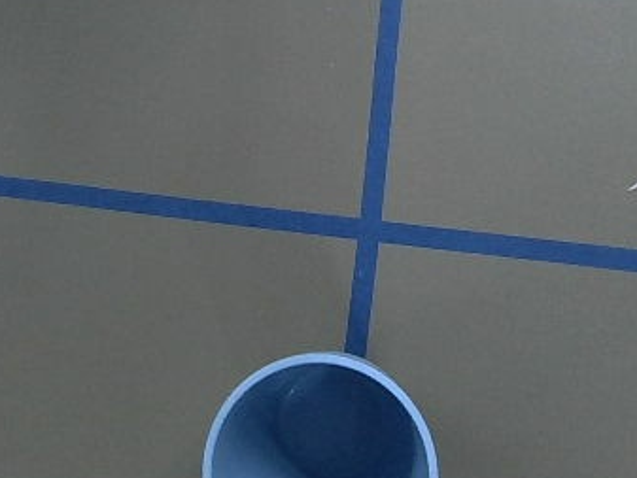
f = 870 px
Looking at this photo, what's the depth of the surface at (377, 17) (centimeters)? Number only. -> 41.4
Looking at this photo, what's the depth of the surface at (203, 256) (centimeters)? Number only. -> 41.4
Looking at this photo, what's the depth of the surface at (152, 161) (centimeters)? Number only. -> 41.9
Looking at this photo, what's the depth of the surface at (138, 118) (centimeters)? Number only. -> 42.1
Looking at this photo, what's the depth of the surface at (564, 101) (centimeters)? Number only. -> 40.4
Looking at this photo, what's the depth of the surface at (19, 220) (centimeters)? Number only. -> 42.3
